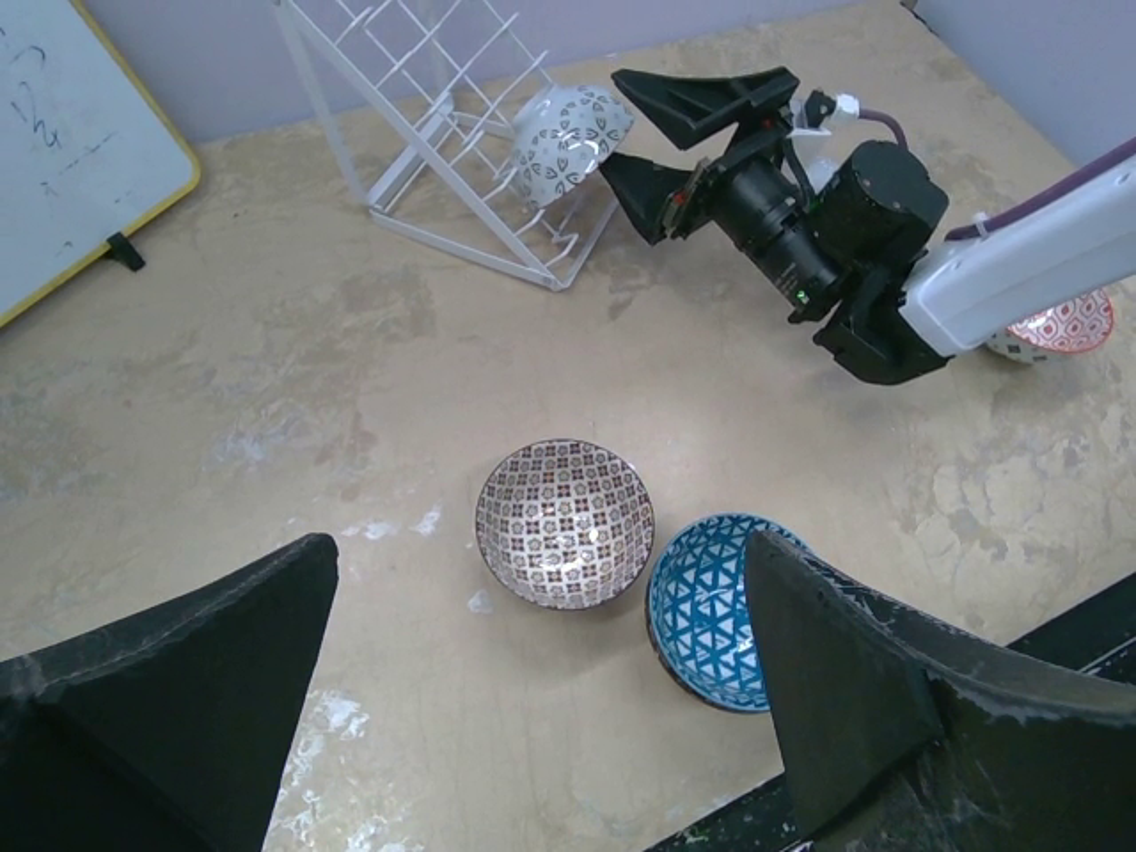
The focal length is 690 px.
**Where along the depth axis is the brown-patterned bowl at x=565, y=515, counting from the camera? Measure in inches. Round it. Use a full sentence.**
From the viewpoint of this photo, the brown-patterned bowl at x=565, y=515 is 20 inches away.

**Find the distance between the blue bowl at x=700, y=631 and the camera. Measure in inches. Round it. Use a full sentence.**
In this image, the depth of the blue bowl at x=700, y=631 is roughly 18 inches.

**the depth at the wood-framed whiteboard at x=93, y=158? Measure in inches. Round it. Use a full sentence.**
The estimated depth of the wood-framed whiteboard at x=93, y=158 from the camera is 22 inches.

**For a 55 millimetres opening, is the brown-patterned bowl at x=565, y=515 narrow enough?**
Nope.

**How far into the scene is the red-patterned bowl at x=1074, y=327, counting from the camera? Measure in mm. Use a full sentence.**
The red-patterned bowl at x=1074, y=327 lies at roughly 562 millimetres from the camera.

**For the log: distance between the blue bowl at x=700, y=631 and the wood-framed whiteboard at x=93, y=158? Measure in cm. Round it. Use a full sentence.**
The vector from the blue bowl at x=700, y=631 to the wood-framed whiteboard at x=93, y=158 has a length of 59 centimetres.

